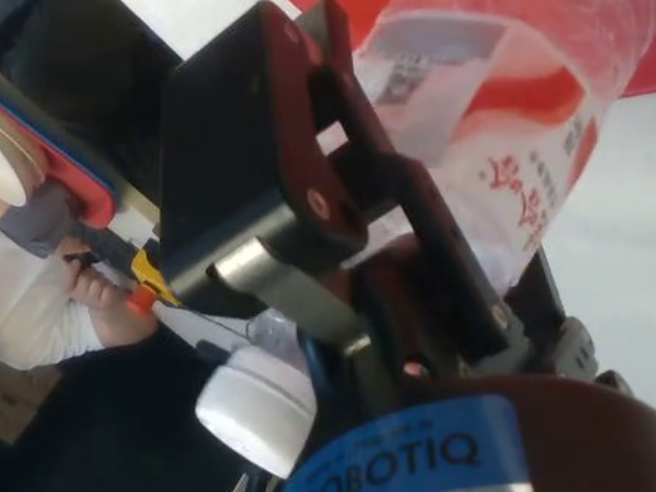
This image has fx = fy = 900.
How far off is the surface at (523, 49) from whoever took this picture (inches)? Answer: about 8.7 inches
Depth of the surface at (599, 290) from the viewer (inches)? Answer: about 22.1 inches
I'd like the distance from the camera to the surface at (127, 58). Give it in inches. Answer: about 66.2 inches
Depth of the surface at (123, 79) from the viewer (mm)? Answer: about 1678 millimetres
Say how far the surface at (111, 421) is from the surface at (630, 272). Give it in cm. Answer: about 281.7 centimetres
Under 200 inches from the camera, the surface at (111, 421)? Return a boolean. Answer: true
